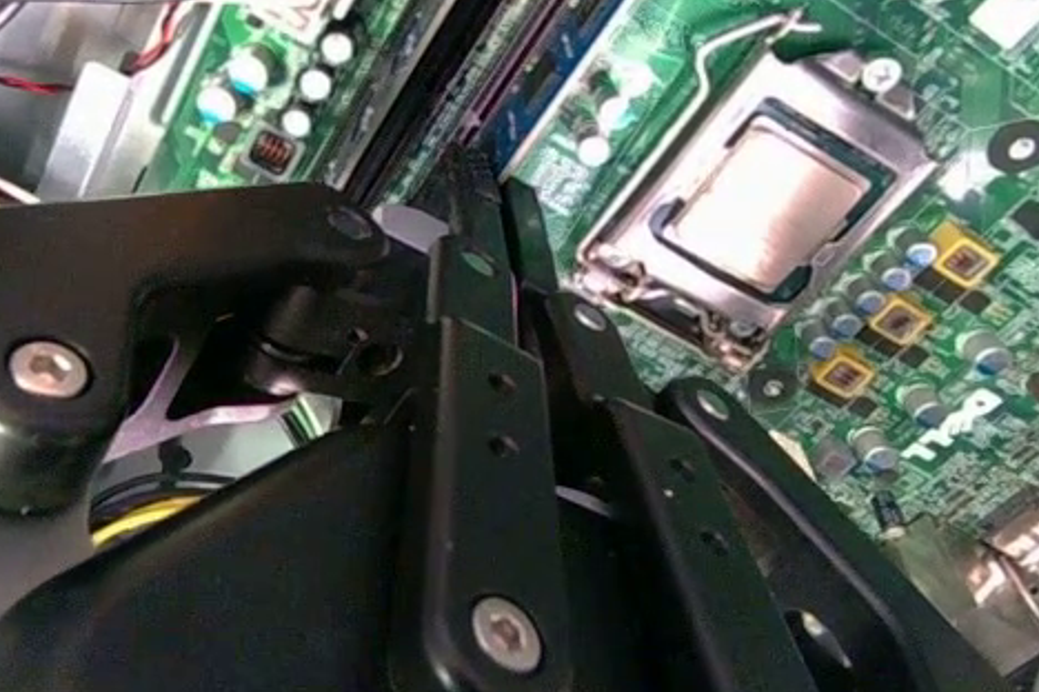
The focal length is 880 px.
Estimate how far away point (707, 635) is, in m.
0.076
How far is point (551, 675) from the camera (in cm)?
6.6
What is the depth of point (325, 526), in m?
0.078
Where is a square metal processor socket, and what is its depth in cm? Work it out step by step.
Location: (780, 196)
Opposite edges: (723, 271), (811, 146)
Size in the image = √((811 − 723)² + (271 − 146)²) = 153 px
Actual size ≈ 3.2 cm
Distance = focal length × actual size ÷ size in the image = 880 × 3.2 ÷ 153 = 18.4 cm
